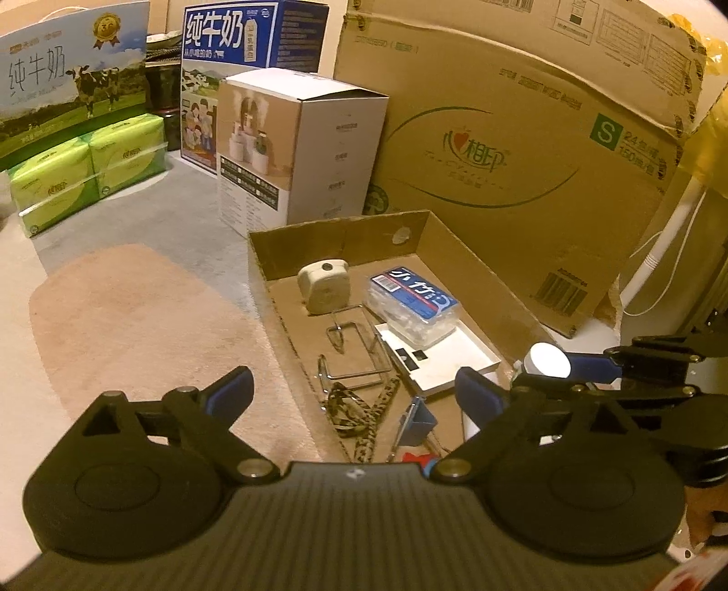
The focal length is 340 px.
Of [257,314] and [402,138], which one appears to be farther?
[402,138]

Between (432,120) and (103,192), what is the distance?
0.460m

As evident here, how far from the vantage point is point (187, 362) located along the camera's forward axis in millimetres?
253

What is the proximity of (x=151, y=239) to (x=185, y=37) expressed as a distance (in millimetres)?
329

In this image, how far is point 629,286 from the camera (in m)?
0.662

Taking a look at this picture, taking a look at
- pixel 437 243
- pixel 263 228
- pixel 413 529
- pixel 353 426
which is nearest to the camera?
pixel 413 529

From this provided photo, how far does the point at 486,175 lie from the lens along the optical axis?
0.322m

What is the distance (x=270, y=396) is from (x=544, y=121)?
0.347m

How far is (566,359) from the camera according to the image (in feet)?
0.584

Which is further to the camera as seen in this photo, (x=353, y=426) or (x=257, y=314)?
(x=257, y=314)

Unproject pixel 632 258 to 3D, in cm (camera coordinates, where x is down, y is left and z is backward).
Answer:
(-7.6, -71.5, -65.6)

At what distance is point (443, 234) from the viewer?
14.41 inches

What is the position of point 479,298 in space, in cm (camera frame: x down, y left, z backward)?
(1.0, -13.0, -33.8)

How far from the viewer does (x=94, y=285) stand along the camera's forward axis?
0.928 feet

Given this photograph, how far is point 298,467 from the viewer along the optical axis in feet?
0.197

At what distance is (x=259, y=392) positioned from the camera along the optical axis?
25.0 centimetres

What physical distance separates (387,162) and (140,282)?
1.010 ft

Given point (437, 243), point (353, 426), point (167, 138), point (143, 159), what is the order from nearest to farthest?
point (353, 426) → point (437, 243) → point (143, 159) → point (167, 138)

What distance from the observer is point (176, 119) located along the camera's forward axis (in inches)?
19.03

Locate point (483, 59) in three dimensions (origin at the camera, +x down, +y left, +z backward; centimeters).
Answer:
(-22.3, -12.5, -25.7)

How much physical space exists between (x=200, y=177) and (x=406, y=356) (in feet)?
1.350

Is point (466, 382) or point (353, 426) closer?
point (466, 382)

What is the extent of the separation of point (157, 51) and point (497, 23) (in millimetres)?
1337
